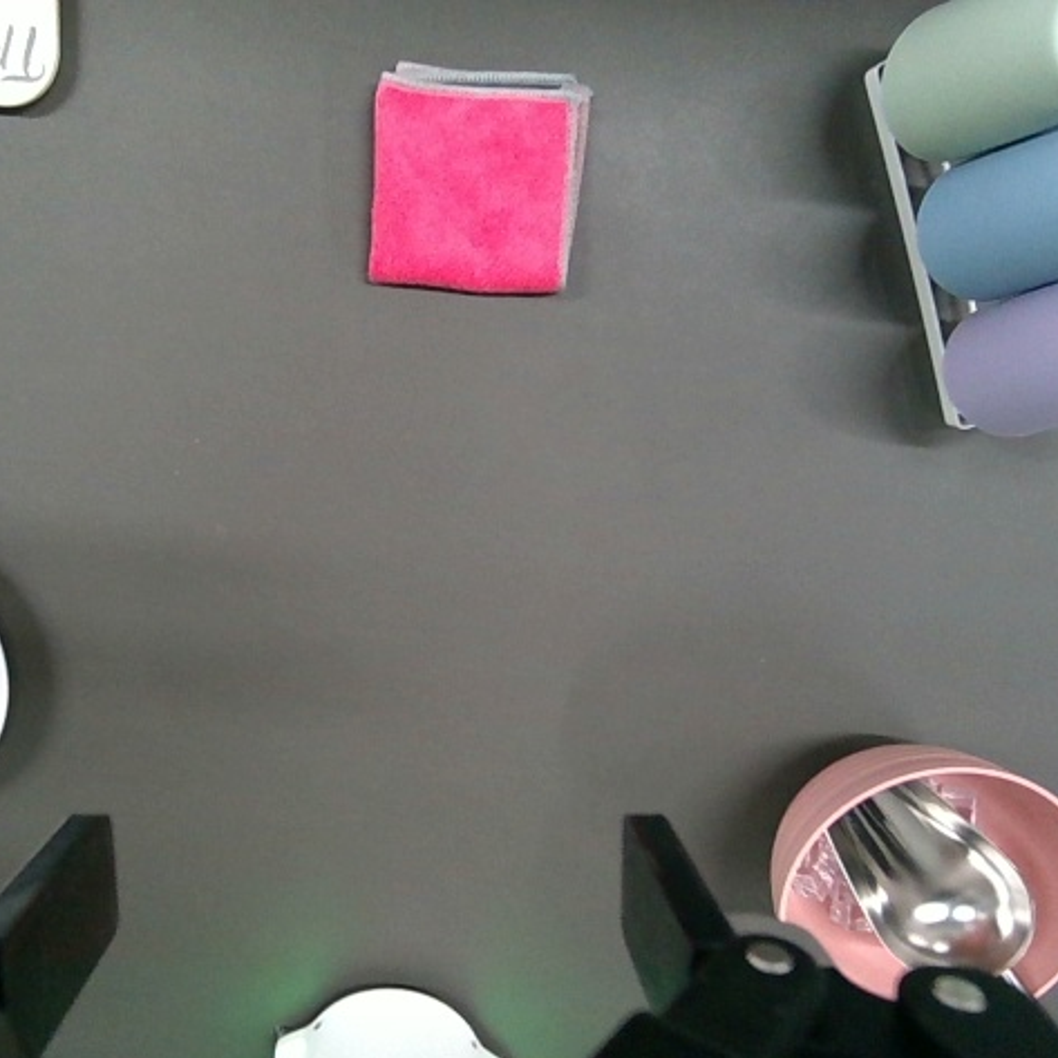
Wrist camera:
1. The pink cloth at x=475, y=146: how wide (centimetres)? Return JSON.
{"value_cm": 12.2}
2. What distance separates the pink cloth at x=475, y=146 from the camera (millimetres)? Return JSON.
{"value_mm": 505}
